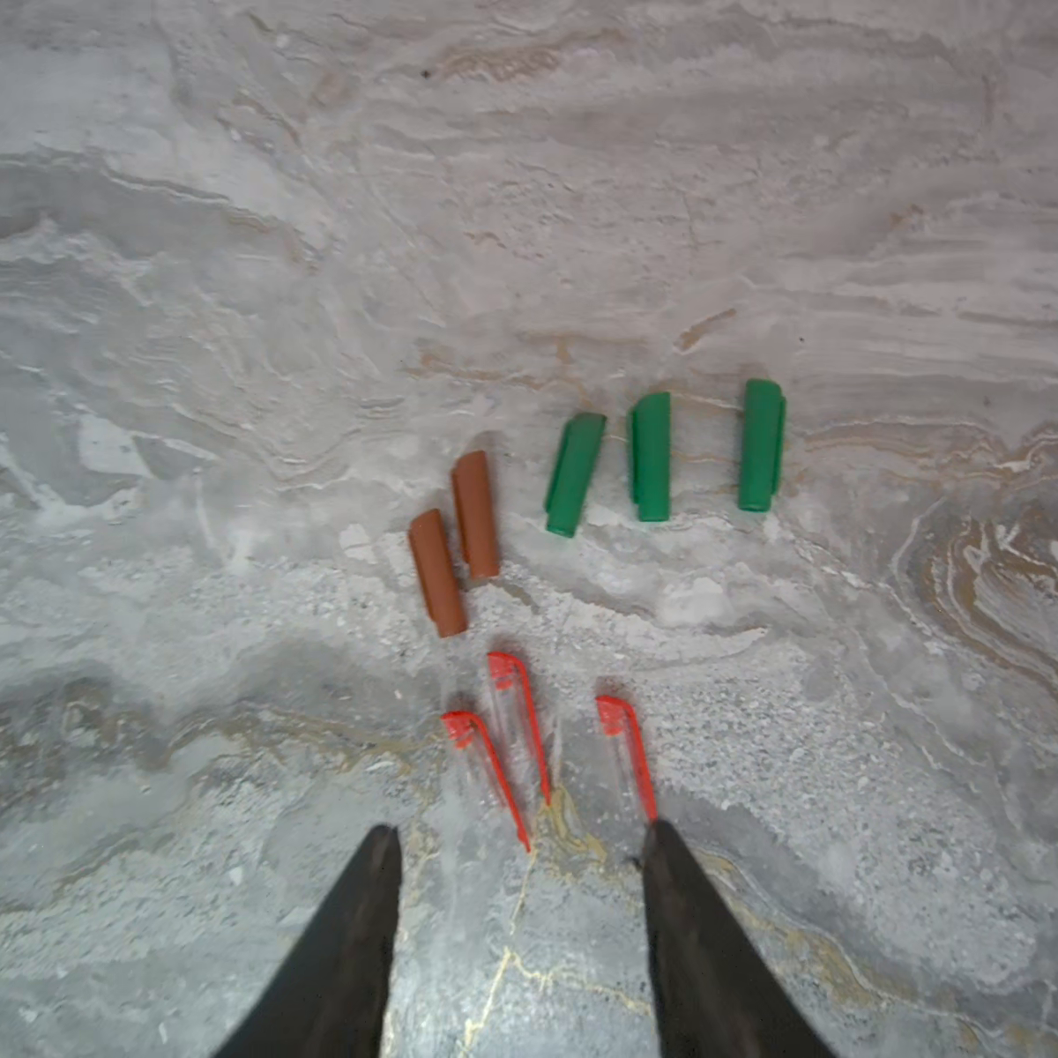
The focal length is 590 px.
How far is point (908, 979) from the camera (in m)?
0.192
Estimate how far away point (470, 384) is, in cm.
22.5
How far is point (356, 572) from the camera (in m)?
0.223
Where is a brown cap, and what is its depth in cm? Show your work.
Position in the image: (427, 538)
Edges: (421, 514), (451, 634)
Span in pixels = √((451 − 421)² + (634 − 514)²) = 124 px
Real span ≈ 4.2 cm
Distance from the camera = focal length × real span / span in pixels = 590 × 4.2 / 124 = 20.0 cm
